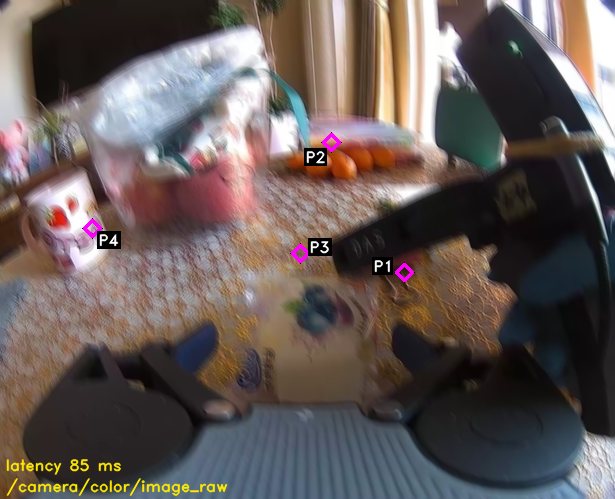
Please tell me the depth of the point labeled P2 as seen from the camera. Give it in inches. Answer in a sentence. Its depth is about 15.5 inches.
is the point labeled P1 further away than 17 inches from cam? No.
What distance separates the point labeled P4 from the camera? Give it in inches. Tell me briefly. 9.5 inches from the camera.
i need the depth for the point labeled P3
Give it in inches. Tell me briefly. 9.5 inches, roughly.
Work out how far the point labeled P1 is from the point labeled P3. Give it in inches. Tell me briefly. approx 3.4 inches
